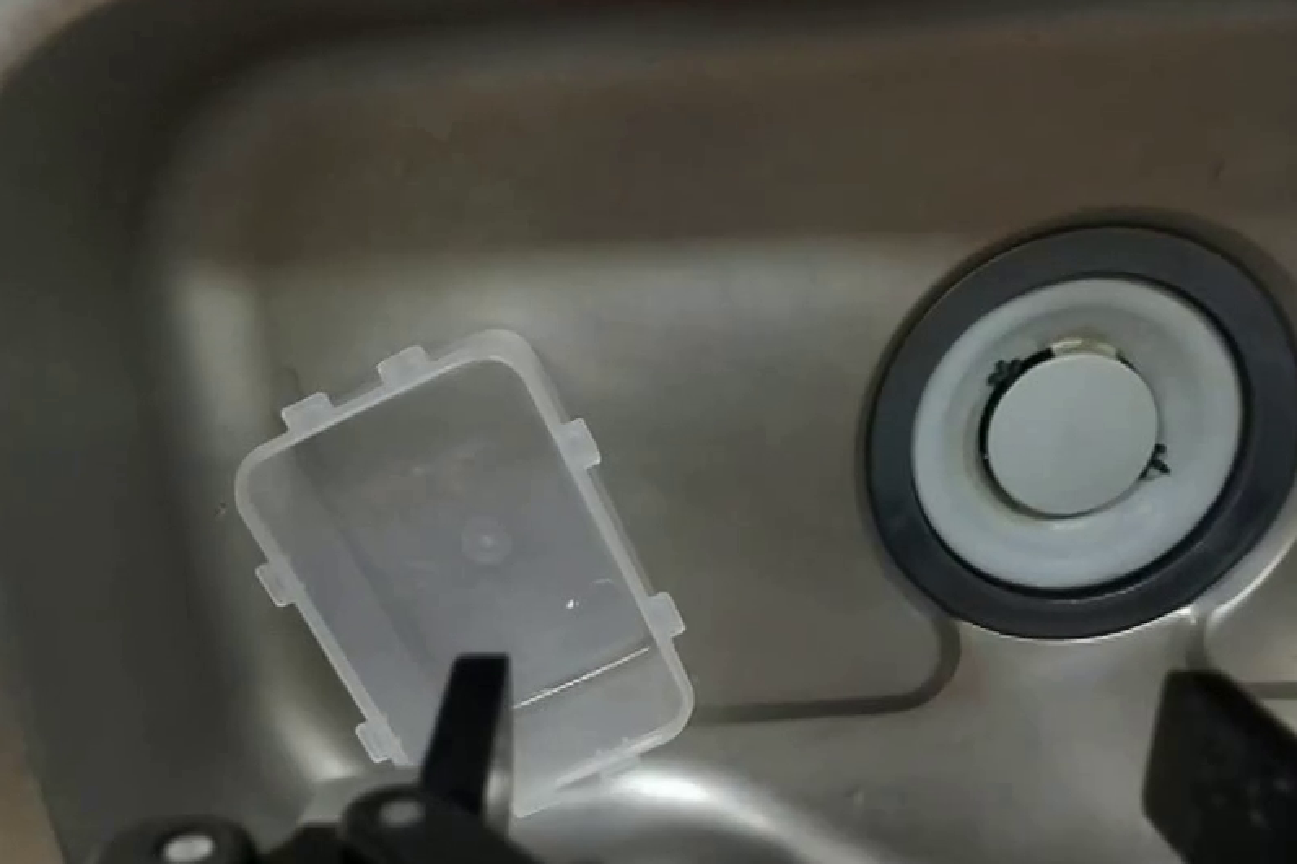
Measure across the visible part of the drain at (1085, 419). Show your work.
Actual size: about 18.6 cm
Opposite edges: (1085, 230), (1085, 635)
Apparent size = 635 - 230 = 405 px
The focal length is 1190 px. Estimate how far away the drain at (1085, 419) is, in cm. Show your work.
Distance = focal length * actual size / apparent size = 1190 * 18.6 / 405 = 54.7 cm
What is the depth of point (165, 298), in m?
0.470
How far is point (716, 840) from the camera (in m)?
0.572
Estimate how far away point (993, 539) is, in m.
0.557
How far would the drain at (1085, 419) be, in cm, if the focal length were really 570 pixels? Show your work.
Distance = focal length * actual size / apparent size = 570 * 18.6 / 405 = 26.2 cm
